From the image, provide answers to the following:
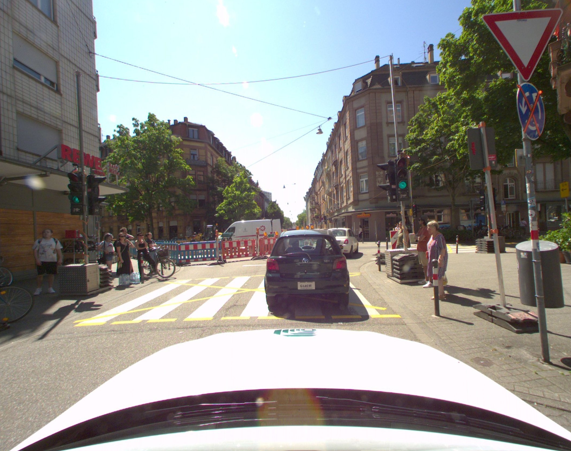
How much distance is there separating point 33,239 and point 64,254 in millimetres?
3705

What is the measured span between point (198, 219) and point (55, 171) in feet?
106

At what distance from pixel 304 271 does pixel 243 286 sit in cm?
300

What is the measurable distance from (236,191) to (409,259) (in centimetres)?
2969

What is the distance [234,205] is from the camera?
33688mm

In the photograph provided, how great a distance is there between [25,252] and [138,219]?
30.1 m

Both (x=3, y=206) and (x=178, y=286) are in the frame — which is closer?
(x=178, y=286)

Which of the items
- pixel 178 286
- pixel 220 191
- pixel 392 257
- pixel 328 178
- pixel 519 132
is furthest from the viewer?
pixel 328 178

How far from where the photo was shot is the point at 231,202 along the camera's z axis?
114ft

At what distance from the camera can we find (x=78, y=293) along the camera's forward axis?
719cm

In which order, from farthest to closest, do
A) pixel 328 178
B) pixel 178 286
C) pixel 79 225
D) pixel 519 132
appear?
pixel 328 178 > pixel 79 225 > pixel 178 286 > pixel 519 132

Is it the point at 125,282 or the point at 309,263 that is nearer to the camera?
the point at 309,263

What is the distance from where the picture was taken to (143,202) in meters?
38.0

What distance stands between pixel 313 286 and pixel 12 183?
1048 cm

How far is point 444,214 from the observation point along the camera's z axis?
26.5 m

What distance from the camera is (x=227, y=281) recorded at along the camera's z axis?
8027 millimetres

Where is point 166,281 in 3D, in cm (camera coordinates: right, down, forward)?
(-395, 185, 877)

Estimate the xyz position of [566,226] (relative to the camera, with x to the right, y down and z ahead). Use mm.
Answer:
(7745, 35, 7014)

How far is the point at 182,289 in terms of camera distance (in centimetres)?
718

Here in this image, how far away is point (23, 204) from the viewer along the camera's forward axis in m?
9.61

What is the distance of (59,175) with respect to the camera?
352 inches

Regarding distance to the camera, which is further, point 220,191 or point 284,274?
point 220,191

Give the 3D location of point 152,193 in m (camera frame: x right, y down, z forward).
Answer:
(-17.40, -4.09, 34.78)
